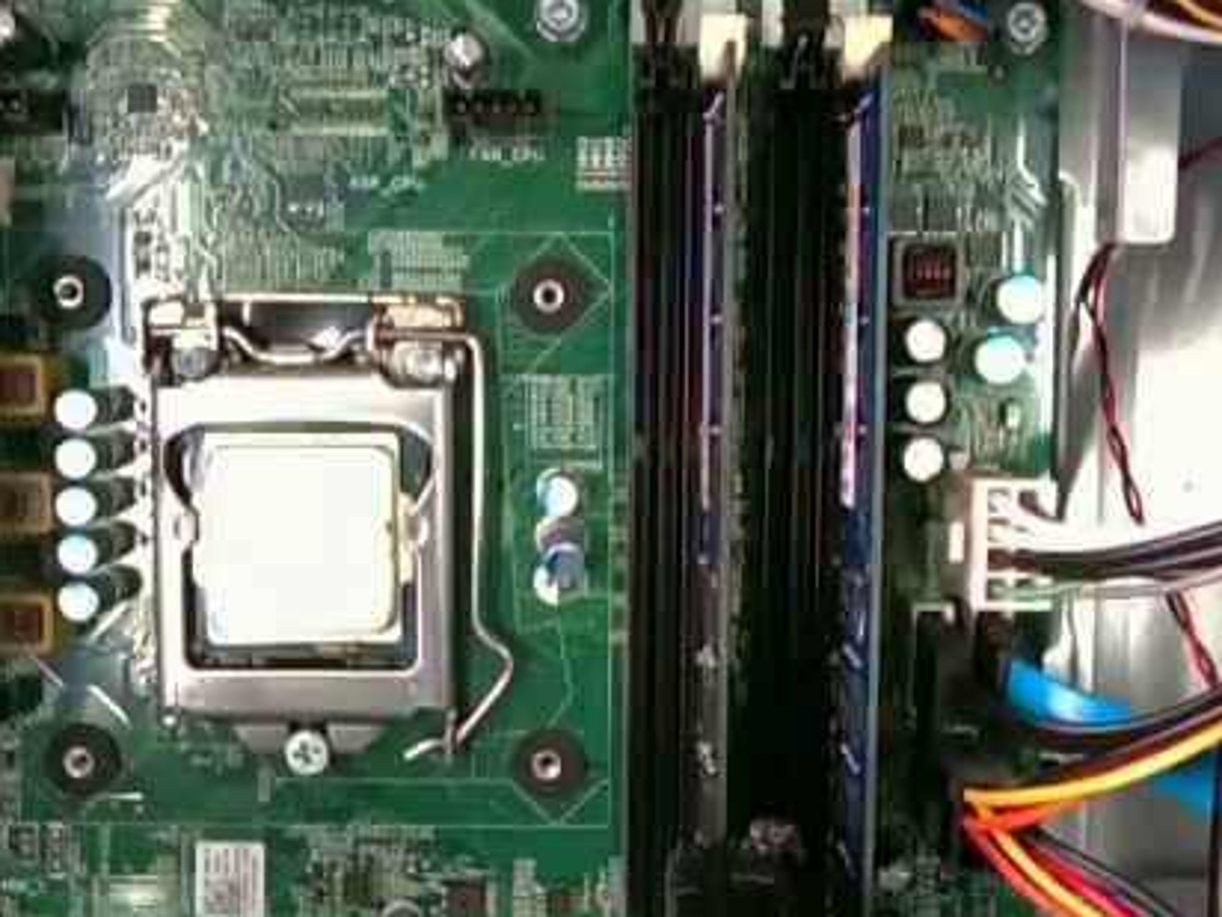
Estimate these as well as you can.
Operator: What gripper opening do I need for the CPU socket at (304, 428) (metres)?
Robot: 0.05m.
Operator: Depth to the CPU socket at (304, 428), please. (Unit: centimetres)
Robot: 18cm.
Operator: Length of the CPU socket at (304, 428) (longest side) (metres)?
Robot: 0.07m.
